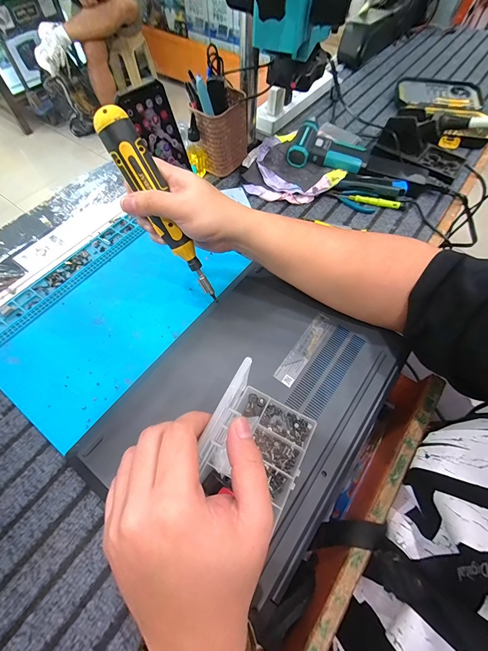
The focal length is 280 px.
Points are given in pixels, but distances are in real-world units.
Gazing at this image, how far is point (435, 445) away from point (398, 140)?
535mm

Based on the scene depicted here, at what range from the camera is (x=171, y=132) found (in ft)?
1.471

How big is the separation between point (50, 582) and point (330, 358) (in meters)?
0.362

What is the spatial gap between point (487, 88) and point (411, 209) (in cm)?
55.0

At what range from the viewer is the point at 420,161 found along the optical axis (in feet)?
1.804

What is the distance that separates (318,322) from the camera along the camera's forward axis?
0.372 m

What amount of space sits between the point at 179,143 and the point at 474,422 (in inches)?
21.66

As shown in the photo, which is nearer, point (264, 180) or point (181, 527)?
point (181, 527)

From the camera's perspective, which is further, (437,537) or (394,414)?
(394,414)

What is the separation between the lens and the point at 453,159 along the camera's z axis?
21.66 inches

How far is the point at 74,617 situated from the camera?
0.256 m

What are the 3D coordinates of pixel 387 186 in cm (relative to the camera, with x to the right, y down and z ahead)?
(25.2, -24.3, 49.9)

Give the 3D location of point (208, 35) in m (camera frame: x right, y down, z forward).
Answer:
(-0.263, -2.122, 2.081)

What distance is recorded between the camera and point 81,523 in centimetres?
28.9

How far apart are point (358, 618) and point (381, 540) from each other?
0.248ft

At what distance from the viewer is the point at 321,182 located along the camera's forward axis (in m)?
0.509

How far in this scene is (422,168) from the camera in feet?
1.716

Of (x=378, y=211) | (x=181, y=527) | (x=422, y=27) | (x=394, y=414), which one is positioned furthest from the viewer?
(x=422, y=27)

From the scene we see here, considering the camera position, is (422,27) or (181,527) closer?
(181,527)

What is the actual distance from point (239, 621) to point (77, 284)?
0.429 metres

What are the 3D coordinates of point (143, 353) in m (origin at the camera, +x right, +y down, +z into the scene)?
(-0.132, 0.036, 0.373)

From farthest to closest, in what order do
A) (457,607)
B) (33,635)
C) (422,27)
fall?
(422,27) → (33,635) → (457,607)

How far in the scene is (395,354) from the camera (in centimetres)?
35.4
